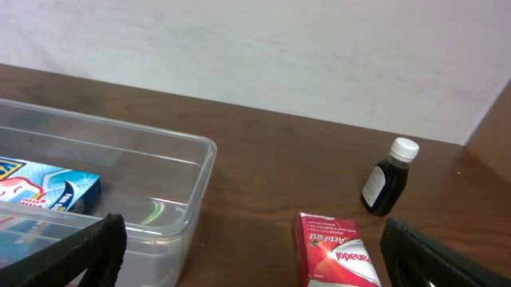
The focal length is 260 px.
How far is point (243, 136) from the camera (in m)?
0.49
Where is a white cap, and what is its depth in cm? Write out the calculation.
Location: (405, 149)
Edge pixels: (399, 160), (409, 140)
Apparent span = √((409 − 399)² + (160 − 140)²) = 22 px
Actual span ≈ 2.9 cm
Depth = focal length × actual span / apparent span = 260 × 2.9 / 22 = 34.3 cm
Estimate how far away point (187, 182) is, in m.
0.30
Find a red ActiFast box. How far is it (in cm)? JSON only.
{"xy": [339, 255], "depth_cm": 25.4}
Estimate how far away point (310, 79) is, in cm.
57.5
